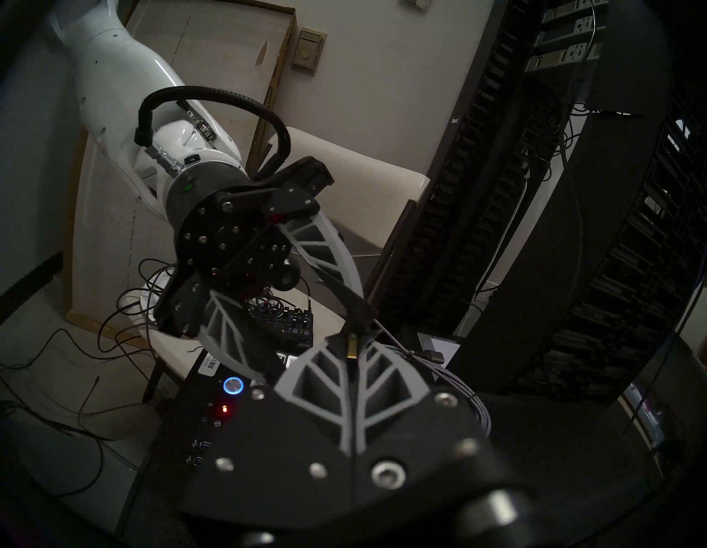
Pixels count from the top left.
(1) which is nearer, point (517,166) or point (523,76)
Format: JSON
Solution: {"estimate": "point (523,76)"}
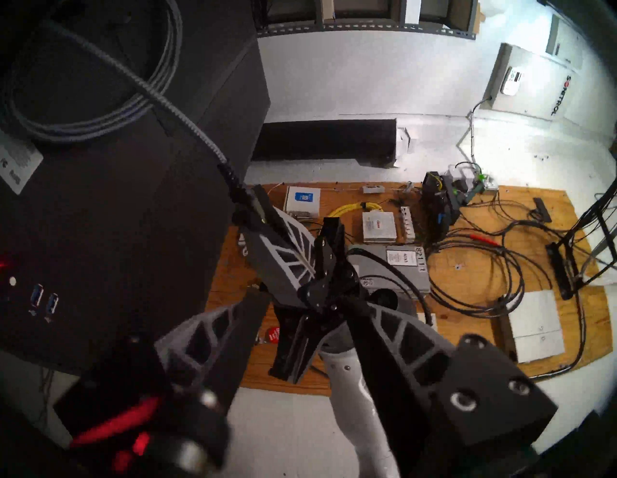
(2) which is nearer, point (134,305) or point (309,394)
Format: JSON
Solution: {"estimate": "point (134,305)"}
